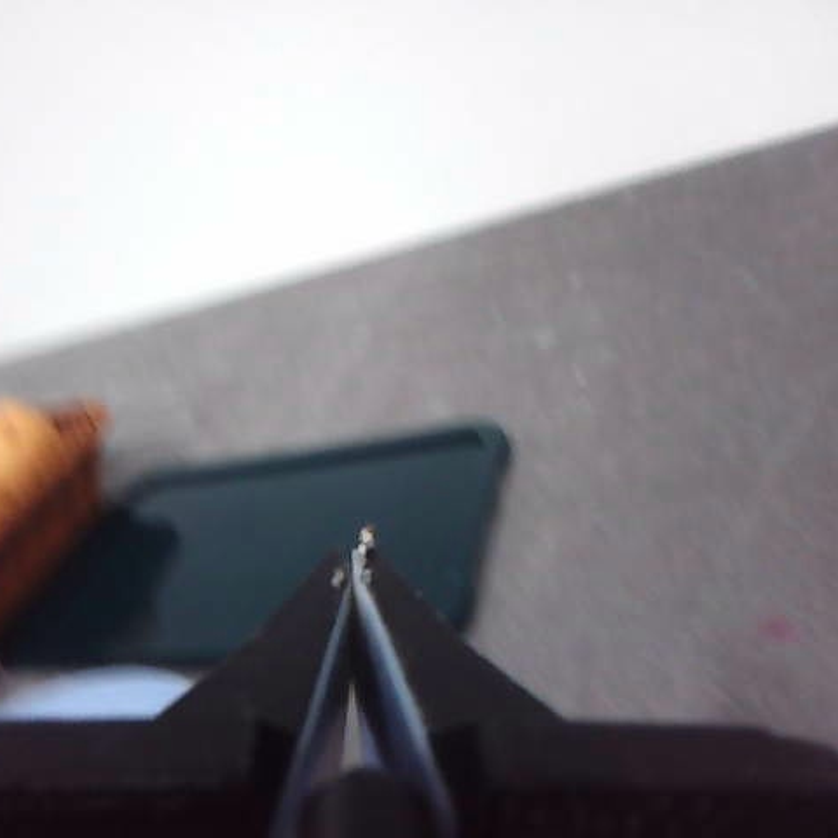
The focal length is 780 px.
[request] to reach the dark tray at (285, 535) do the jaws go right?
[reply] no
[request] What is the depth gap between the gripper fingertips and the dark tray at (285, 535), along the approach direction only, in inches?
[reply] Projected onto the approach axis, the distance from the fingertips to the dark tray at (285, 535) comes to 10.1 in.
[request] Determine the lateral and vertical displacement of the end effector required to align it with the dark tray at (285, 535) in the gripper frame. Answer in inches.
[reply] To line the gripper up with the dark tray at (285, 535) in its own frame, it should move 1.4 in to the left and 5.5 in down.
